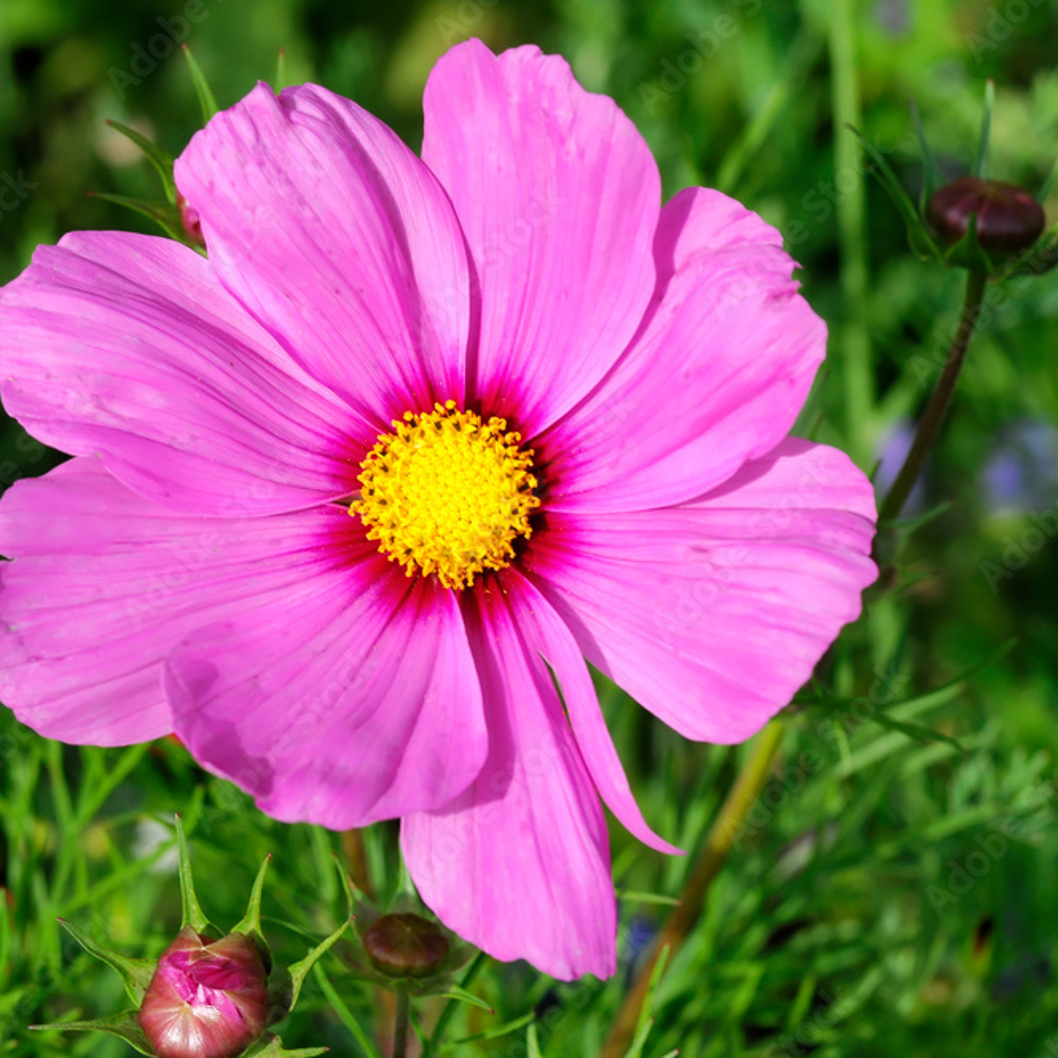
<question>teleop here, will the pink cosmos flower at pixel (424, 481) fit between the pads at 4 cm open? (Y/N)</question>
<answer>N</answer>
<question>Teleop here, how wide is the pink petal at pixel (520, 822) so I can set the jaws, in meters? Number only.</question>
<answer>0.017</answer>
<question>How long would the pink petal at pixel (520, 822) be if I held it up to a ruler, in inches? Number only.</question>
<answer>1.3</answer>
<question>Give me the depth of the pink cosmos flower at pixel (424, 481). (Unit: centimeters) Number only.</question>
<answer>20.3</answer>
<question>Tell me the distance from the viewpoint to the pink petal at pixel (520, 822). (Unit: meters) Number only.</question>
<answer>0.181</answer>
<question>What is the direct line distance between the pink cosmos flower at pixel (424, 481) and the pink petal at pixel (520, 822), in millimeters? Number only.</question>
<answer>38</answer>
